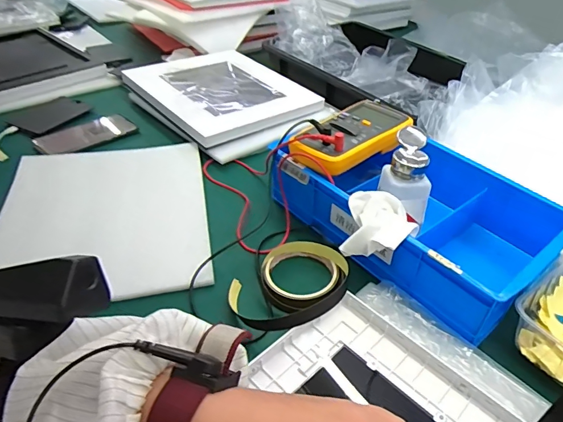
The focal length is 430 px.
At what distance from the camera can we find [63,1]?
1.221m

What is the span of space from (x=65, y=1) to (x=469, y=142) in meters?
1.135

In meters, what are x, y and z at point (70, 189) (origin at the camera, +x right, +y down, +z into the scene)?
(-0.290, -0.029, 0.632)

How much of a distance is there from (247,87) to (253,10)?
0.983ft

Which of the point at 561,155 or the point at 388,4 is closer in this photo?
the point at 561,155

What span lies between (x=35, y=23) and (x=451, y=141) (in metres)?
0.969

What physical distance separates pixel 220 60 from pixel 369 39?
1.296ft

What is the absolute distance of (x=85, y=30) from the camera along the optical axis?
1076 millimetres

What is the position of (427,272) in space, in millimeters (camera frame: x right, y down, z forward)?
(156, 65, 436)

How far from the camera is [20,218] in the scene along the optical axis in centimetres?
55.9

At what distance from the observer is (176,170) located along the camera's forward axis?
2.167 ft

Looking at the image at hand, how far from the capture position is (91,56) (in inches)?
37.67

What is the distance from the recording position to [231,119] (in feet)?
2.399

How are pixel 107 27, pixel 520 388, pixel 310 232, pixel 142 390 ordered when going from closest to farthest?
pixel 142 390, pixel 520 388, pixel 310 232, pixel 107 27

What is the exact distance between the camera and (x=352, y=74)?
826 millimetres

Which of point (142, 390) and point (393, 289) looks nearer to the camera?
point (142, 390)

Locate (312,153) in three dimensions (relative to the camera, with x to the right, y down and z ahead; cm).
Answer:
(3.9, -6.9, 51.7)

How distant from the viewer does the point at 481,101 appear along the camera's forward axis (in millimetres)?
707

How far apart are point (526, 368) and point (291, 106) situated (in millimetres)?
568

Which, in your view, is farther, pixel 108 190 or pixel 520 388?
pixel 108 190

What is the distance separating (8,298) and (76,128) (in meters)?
0.636

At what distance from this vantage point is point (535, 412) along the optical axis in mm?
348

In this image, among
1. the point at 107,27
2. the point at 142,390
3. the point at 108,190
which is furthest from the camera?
the point at 107,27
